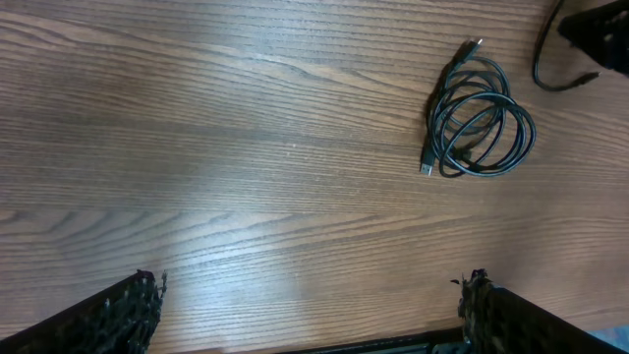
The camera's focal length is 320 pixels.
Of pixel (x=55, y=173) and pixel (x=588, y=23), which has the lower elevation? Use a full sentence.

Of pixel (x=55, y=173) and pixel (x=588, y=23), pixel (x=55, y=173) is lower.

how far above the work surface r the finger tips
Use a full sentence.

The tool tip's height over the work surface is 0.245 meters.

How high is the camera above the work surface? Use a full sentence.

The camera is 0.320 meters above the work surface.

